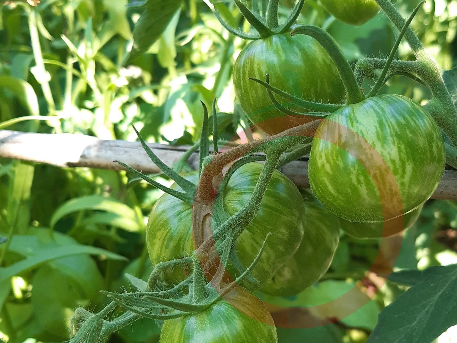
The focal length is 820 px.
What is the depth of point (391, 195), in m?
0.28
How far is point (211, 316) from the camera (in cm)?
28.4
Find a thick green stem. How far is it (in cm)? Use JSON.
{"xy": [336, 60], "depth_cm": 29.1}
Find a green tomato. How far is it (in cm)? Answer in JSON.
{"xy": [375, 160], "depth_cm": 27.2}
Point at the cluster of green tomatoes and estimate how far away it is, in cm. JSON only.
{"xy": [291, 222], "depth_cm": 31.6}
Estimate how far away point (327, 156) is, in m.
0.28
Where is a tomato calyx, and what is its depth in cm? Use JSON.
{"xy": [259, 21], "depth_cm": 30.8}
